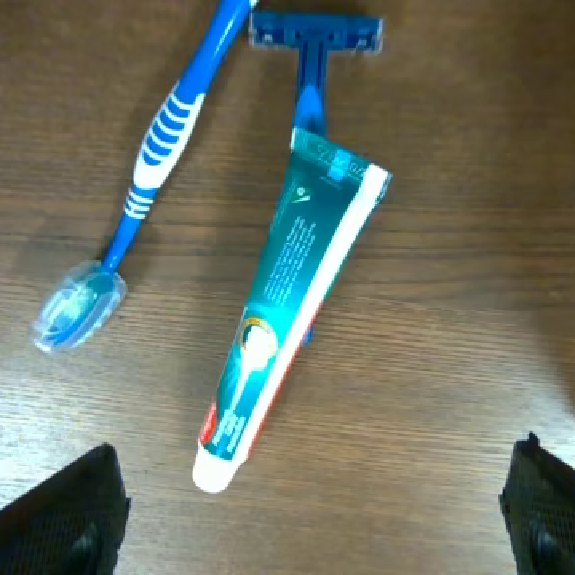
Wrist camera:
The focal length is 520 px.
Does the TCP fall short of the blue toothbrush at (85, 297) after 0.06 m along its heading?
yes
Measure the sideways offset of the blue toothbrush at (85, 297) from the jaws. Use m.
left: 0.082
